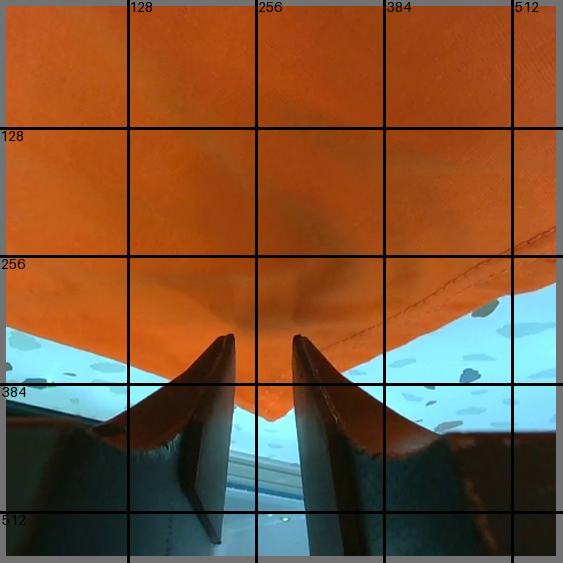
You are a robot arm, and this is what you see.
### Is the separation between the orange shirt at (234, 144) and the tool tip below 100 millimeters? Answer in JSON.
{"value": true}

